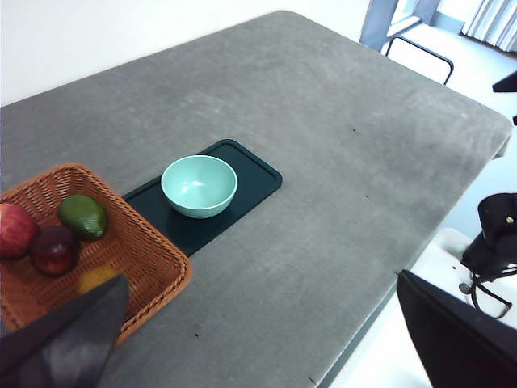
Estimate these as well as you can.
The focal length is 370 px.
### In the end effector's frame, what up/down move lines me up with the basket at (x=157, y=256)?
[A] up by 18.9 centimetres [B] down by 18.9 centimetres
B

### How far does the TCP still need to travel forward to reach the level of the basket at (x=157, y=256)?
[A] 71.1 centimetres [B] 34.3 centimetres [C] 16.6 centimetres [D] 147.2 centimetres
B

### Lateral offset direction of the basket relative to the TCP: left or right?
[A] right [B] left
B

